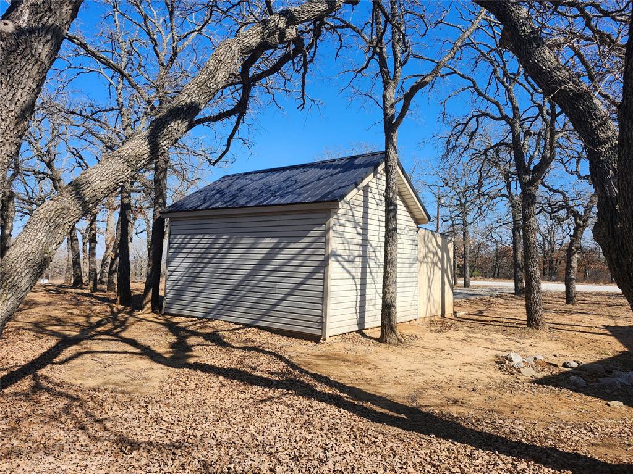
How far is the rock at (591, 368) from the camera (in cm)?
599.5
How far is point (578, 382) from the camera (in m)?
5.19
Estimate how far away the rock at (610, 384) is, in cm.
513.8
